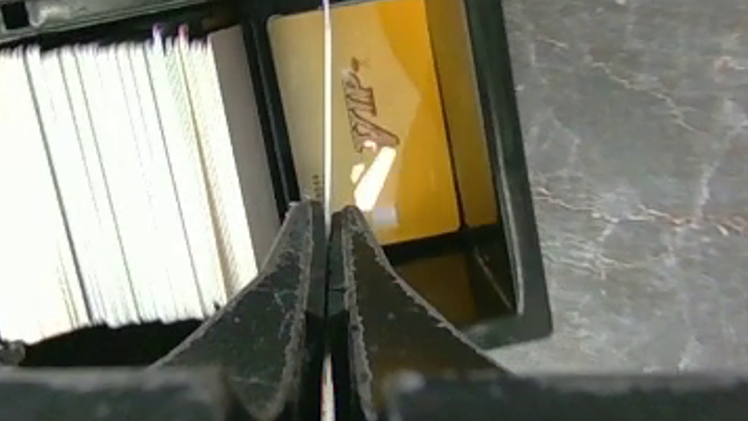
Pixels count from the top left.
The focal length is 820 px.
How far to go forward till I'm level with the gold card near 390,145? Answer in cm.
About 9.8 centimetres, forward only.
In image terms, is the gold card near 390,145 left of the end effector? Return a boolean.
false
